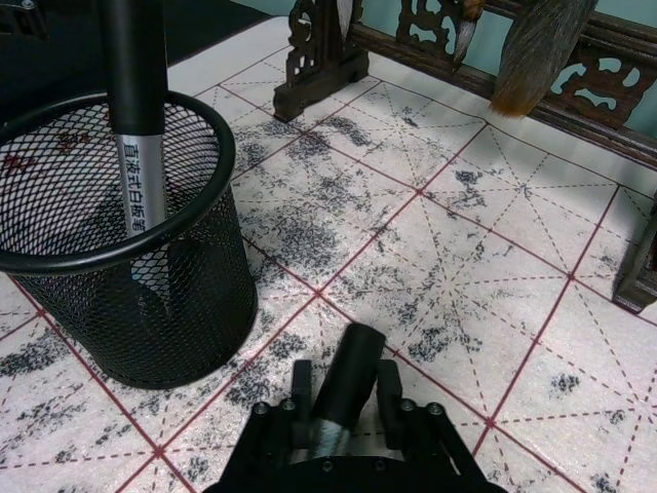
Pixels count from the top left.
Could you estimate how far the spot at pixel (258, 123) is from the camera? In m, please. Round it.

Around 0.31 m

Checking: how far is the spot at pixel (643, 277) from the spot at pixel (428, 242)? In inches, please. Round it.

Around 4 in

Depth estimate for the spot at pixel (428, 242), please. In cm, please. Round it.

Around 24 cm

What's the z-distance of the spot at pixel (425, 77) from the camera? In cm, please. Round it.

Around 35 cm

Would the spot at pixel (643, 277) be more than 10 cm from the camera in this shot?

Yes

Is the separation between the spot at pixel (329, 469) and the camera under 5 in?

Yes

